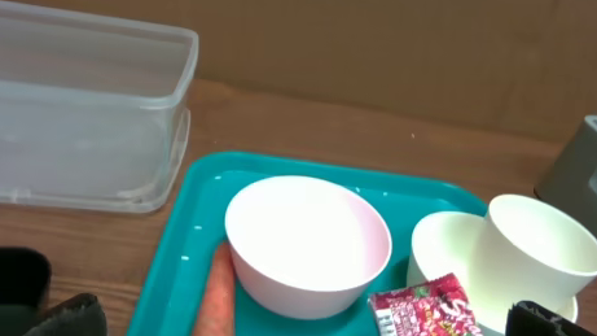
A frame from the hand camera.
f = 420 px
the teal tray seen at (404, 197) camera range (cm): 44.3
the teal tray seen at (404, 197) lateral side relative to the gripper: right
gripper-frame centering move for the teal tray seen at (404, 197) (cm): right 10.3 and down 15.0
